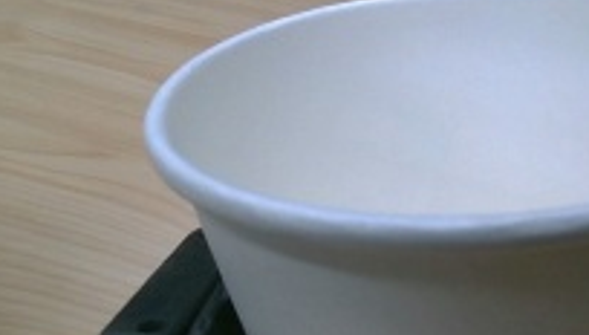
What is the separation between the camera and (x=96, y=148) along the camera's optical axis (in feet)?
0.996

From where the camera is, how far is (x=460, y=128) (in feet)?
0.308

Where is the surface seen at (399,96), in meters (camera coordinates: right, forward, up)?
(0.016, 0.094, 0.011)

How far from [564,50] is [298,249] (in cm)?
5.7

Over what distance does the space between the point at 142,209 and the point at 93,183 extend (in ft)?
0.101

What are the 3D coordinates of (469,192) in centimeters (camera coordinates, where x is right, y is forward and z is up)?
(2.7, 9.3, -0.4)

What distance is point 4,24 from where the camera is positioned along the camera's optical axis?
0.419m

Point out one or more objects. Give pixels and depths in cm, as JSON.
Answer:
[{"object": "white flower-printed paper cup", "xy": [492, 252], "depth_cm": 4.3}]

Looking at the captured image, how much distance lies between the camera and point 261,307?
0.204 feet

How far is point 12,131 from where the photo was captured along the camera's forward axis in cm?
32.6

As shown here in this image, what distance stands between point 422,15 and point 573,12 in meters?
0.022

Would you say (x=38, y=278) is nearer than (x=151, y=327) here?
No

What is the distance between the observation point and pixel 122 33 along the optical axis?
0.388 m

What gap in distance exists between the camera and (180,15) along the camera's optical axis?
1.298 feet

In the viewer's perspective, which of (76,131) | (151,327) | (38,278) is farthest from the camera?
(76,131)

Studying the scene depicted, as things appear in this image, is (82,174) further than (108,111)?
No

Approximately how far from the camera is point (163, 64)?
0.353m
